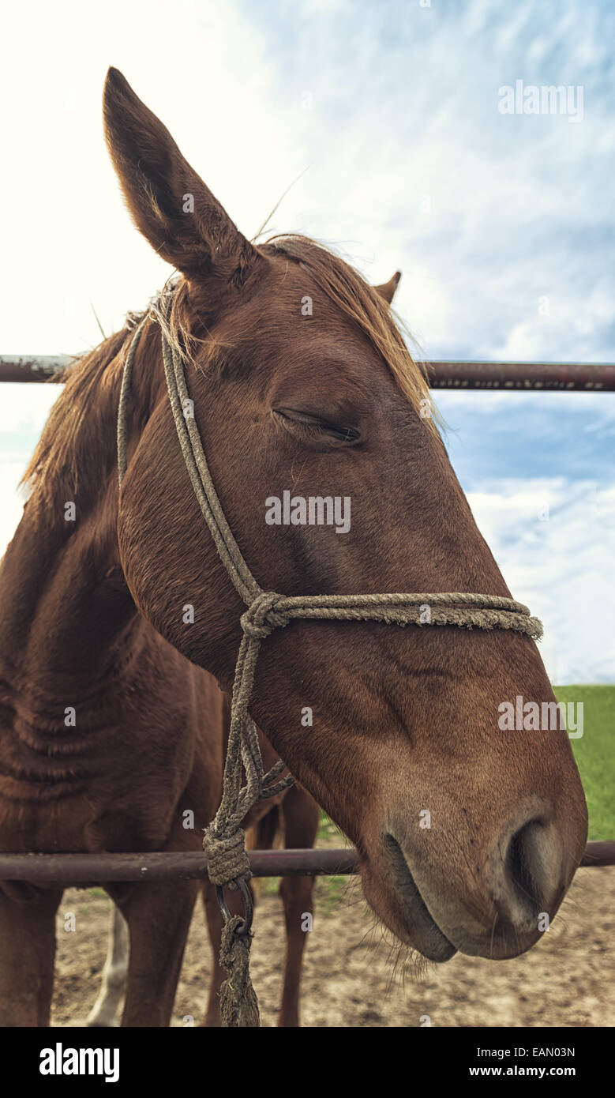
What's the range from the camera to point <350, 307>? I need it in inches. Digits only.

26.5

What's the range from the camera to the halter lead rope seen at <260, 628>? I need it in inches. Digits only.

23.5

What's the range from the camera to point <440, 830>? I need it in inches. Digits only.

20.3

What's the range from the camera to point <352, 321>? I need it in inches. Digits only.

26.2

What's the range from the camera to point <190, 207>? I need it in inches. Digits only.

25.9

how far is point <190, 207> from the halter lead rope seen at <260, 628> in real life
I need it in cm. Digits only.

33.1

